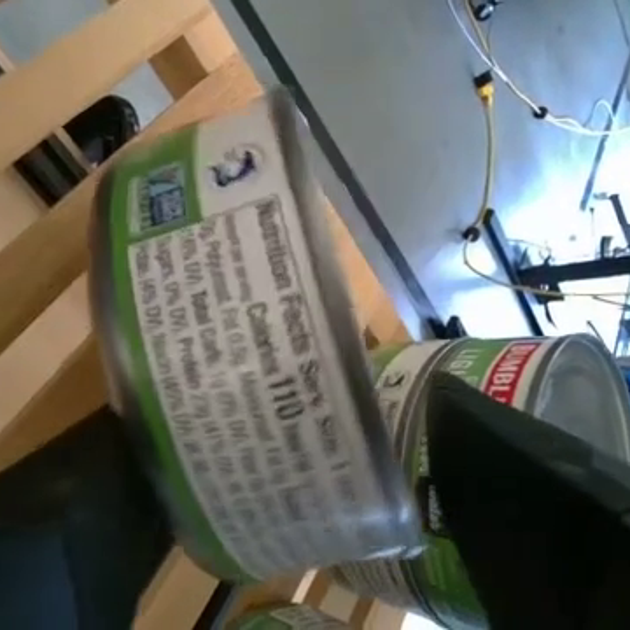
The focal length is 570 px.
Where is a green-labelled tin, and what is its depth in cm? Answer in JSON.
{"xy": [231, 350], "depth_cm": 7.7}
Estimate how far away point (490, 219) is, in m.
2.497
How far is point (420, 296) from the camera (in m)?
2.097
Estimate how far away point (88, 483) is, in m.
0.067
